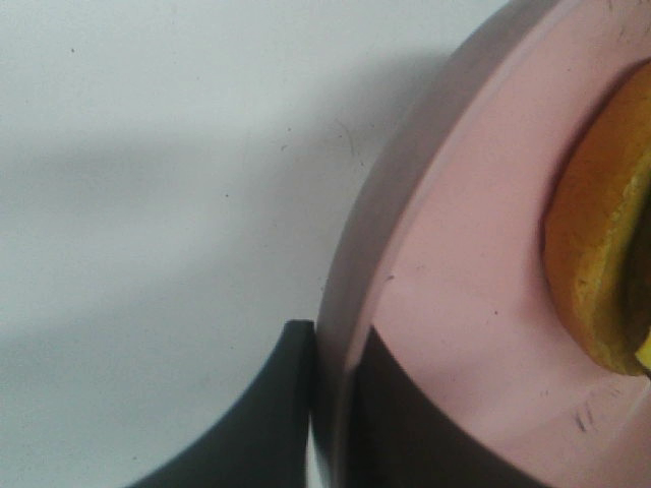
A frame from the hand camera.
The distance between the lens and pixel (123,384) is 21.2 cm.
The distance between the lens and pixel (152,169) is 19.2 cm.
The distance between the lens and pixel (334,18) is 21.0 cm.
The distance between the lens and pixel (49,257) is 18.4 cm.
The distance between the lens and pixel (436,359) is 13.8 cm.
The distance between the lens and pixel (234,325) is 23.0 cm.
